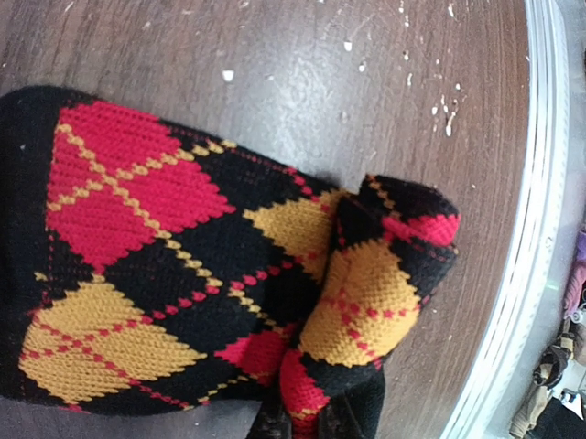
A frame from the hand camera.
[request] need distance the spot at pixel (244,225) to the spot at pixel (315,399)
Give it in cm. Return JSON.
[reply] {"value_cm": 4}
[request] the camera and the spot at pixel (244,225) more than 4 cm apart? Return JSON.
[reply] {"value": true}
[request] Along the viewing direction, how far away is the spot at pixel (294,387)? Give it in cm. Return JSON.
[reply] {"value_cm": 7}
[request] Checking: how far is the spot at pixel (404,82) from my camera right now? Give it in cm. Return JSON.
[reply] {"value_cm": 10}
